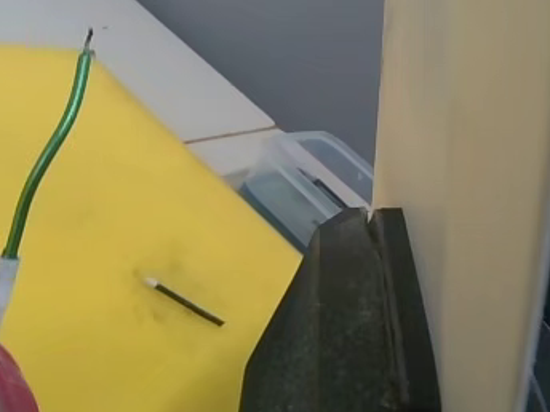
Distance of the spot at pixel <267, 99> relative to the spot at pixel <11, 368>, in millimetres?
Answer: roughly 640mm
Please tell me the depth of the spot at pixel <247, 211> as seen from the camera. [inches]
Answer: roughly 18.8in
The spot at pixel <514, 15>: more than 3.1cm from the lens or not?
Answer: yep
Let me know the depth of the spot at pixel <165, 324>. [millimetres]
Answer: roughly 337mm
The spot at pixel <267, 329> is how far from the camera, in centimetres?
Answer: roughly 7.1cm
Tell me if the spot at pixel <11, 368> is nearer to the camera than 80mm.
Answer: nope
